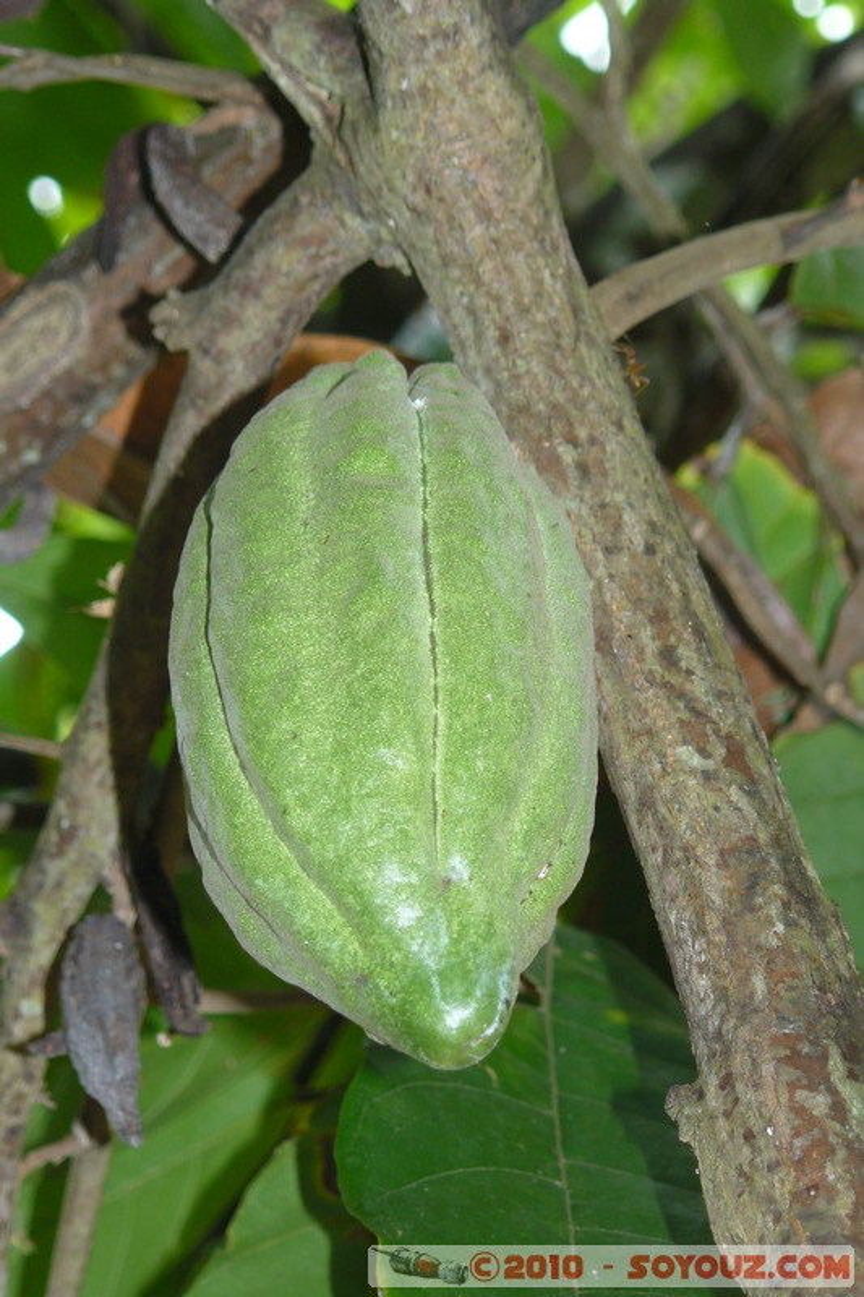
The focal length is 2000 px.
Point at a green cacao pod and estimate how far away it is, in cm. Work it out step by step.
Location: (384, 702)
Opposite edges: (360, 362), (419, 1057)
Apparent size = sqrt((419 - 360)^2 + (1057 - 362)^2) = 697 px
Physical size ≈ 15.0 cm
Distance = focal length * physical size / apparent size = 2000 * 15.0 / 697 = 43.0 cm
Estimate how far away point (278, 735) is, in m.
0.421
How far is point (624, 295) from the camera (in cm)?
54.7
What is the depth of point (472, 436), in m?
0.458
